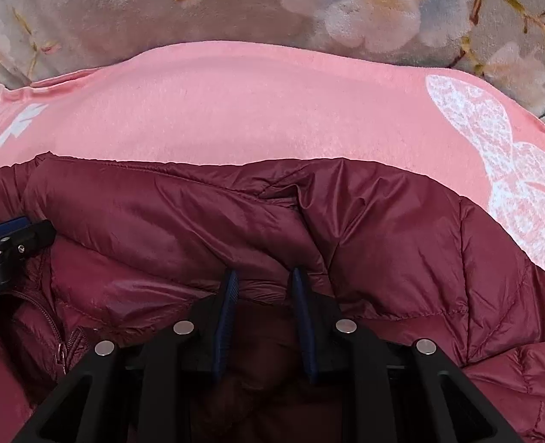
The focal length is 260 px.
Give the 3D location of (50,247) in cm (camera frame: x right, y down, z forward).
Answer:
(-13.8, 1.8, 12.4)

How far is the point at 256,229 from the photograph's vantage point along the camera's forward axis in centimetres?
11.2

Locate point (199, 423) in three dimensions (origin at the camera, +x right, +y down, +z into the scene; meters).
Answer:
(-0.026, 0.073, 0.074)

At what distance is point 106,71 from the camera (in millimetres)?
254

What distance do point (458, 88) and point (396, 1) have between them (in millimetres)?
112

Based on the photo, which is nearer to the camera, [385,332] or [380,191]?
[385,332]

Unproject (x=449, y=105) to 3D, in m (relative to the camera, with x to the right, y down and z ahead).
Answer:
(0.176, -0.113, 0.203)

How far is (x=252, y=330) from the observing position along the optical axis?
0.099 meters

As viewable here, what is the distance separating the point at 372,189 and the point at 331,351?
0.068 meters

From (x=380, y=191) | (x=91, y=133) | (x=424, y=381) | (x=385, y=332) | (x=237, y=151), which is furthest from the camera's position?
(x=91, y=133)

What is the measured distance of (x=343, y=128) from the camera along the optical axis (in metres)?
0.167

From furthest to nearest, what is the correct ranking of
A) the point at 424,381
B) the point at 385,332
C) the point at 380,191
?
the point at 380,191, the point at 385,332, the point at 424,381

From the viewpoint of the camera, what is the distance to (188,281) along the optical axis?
0.374 ft

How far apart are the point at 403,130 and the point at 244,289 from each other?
159mm

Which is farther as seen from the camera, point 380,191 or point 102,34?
point 102,34

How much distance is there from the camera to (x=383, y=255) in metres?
0.095

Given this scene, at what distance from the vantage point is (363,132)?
0.167 m

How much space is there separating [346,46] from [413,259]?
0.832ft

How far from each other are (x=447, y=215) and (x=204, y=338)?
0.367ft

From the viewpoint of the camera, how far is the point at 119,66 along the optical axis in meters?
0.251

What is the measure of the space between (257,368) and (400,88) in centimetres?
25.5

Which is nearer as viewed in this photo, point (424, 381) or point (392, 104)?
point (424, 381)

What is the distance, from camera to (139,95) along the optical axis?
196 millimetres
